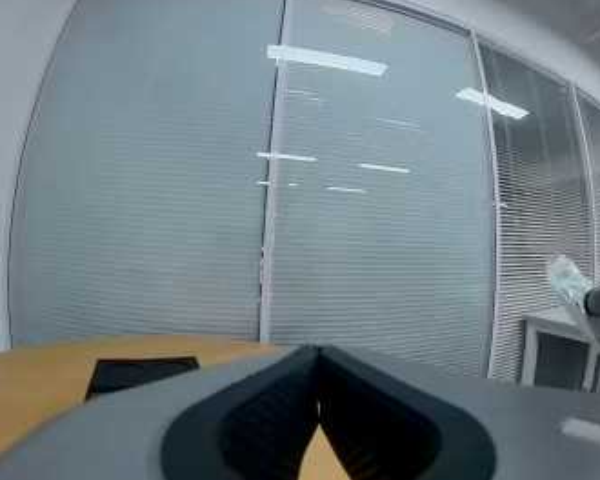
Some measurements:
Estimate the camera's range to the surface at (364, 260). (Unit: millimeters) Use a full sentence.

The distance between the lens and the surface at (364, 260) is 1089 mm.

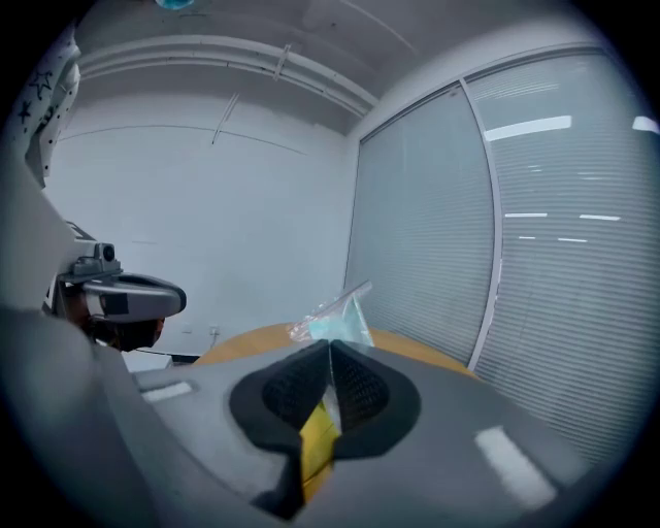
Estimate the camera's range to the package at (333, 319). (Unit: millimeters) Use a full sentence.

The distance between the lens and the package at (333, 319) is 116 mm.

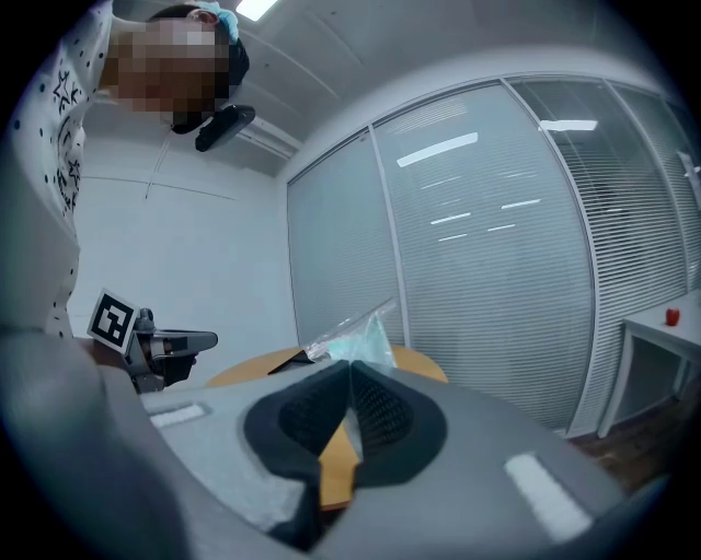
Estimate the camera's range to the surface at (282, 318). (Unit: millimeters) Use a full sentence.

The distance between the lens and the surface at (282, 318) is 1641 mm.

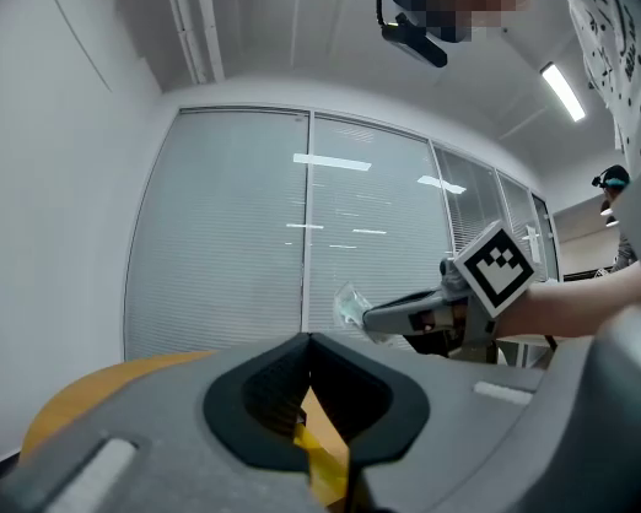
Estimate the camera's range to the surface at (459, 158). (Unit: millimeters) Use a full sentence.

The distance between the lens and the surface at (459, 158) is 1537 mm.

